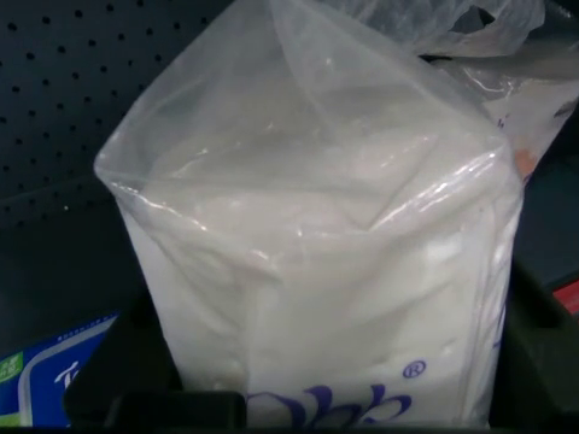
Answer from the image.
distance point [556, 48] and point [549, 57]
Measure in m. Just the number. 0.013
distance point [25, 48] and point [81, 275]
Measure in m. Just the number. 0.214
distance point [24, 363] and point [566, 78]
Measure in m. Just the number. 0.519
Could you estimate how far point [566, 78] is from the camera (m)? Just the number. 0.356
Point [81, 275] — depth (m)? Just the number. 0.418
